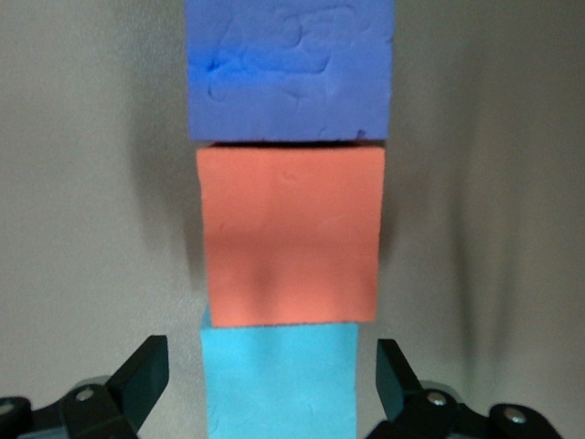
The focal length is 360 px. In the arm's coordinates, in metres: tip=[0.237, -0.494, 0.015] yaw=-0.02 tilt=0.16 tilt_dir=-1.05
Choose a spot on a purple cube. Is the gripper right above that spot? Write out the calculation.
Purple cube: at (291, 69)
Where the gripper would land: (273, 357)
Gap right in the picture ≈ 0.008 m
Gap up in the picture ≈ 0.118 m
Picture right, in the arm's axes = (cos(yaw), sin(yaw)) = (cos(-0.02), sin(-0.02)) = (1.000, -0.020)
Picture up, in the arm's axes = (-sin(yaw), cos(yaw)) = (0.020, 1.000)
Move = gap right × picture right + gap up × picture up = 0.008 × (1.000, -0.020) + 0.118 × (0.020, 1.000) = (0.010, 0.118) m
Goal = tip + move = (0.237, -0.494) + (0.010, 0.118) = (0.247, -0.376) m
Distance to move = √(0.010² + 0.118²) = 0.118 m
Lined up (within 0.02 m)? 0.118 ≥ 0.02, so no
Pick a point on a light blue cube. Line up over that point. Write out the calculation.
Light blue cube: at (279, 379)
Where the gripper would land: (273, 357)
Gap right in the picture ≈ 0.002 m
Gap up in the picture ≈ 0.012 m, after correcting for the viewing angle (in raw pixels, the point is below the landing spot)
Picture right, in the arm's axes = (cos(yaw), sin(yaw)) = (cos(-0.02), sin(-0.02)) = (1.000, -0.020)
Picture up, in the arm's axes = (-sin(yaw), cos(yaw)) = (0.020, 1.000)
Move = gap right × picture right + gap up × picture up = 0.002 × (1.000, -0.020) + 0.012 × (0.020, 1.000) = (0.002, 0.012) m
Goal = tip + move = (0.237, -0.494) + (0.002, 0.012) = (0.239, -0.482) m
Distance to move = √(0.002² + 0.012²) = 0.012 m
Lined up to begin with (within 0.02 m)? 0.012 < 0.02, so yes
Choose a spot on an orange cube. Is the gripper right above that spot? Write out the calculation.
Orange cube: at (291, 233)
Where the gripper would land: (273, 357)
Gap right in the picture ≈ 0.008 m
Gap up in the picture ≈ 0.067 m
Picture right, in the arm's axes = (cos(yaw), sin(yaw)) = (cos(-0.02), sin(-0.02)) = (1.000, -0.020)
Picture up, in the arm's axes = (-sin(yaw), cos(yaw)) = (0.020, 1.000)
Move = gap right × picture right + gap up × picture up = 0.008 × (1.000, -0.020) + 0.067 × (0.020, 1.000) = (0.009, 0.067) m
Goal = tip + move = (0.237, -0.494) + (0.009, 0.067) = (0.246, -0.427) m
Distance to move = √(0.009² + 0.067²) = 0.068 m
Lined up (within 0.02 m)? 0.068 ≥ 0.02, so no
